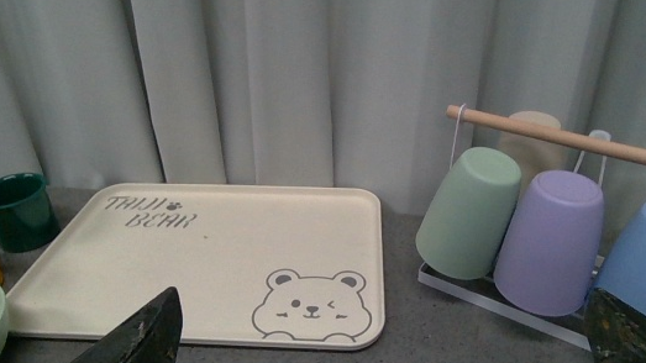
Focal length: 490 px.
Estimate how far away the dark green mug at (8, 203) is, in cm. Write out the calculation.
True span: about 9.0 cm
Edges: (1, 178), (23, 250)
Span in the image = sqrt((23 - 1)^2 + (250 - 178)^2) = 75 px
Depth = focal length * true span / span in the image = 490 * 9.0 / 75 = 58.8 cm
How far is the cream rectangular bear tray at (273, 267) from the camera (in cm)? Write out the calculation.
True span: about 38.2 cm
Edges: (41, 256), (382, 271)
Span in the image = sqrt((382 - 41)^2 + (271 - 256)^2) = 341 px
Depth = focal length * true span / span in the image = 490 * 38.2 / 341 = 54.9 cm
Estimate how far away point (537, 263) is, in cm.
38.8
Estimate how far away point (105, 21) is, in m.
0.55
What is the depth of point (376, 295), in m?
0.50
